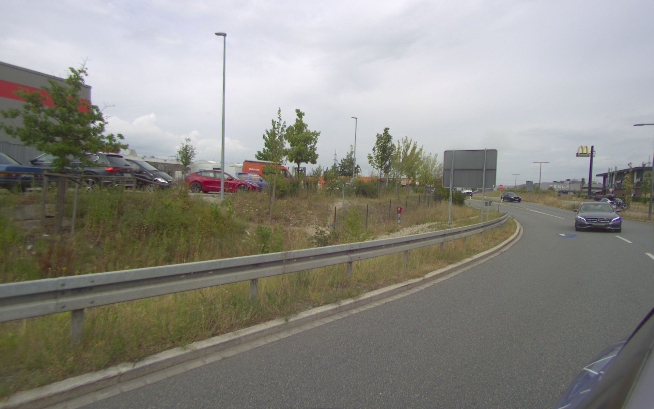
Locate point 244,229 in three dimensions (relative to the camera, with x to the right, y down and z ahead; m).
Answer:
(-3.37, 1.20, 14.57)

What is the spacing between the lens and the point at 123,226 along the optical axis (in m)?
10.7

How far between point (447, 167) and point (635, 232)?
8.65 m

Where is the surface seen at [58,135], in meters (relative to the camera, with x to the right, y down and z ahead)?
(-7.38, -1.75, 9.46)

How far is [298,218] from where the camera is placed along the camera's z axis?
53.3 feet

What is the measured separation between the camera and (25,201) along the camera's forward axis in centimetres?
978

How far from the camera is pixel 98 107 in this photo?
1037 centimetres

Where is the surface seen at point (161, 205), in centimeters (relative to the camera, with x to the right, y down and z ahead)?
(-602, 16, 1264)

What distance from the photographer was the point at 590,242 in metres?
12.1

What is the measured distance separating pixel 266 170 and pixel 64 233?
37.4ft

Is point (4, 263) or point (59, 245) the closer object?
point (4, 263)

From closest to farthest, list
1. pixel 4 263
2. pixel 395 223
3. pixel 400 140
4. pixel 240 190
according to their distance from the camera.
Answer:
pixel 4 263, pixel 395 223, pixel 240 190, pixel 400 140

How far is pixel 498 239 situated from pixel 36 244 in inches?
570

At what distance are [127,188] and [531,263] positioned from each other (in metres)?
13.0

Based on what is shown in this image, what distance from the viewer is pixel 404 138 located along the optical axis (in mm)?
26013

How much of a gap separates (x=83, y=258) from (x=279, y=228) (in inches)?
290

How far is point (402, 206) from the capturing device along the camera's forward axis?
20763mm

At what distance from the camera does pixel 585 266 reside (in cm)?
783

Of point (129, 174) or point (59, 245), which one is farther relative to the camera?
point (129, 174)

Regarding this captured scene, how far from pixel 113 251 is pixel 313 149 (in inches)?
509

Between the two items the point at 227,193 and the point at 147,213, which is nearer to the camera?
the point at 147,213

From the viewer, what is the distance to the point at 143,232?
37.4ft

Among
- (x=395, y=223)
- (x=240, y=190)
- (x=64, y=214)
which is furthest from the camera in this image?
(x=240, y=190)
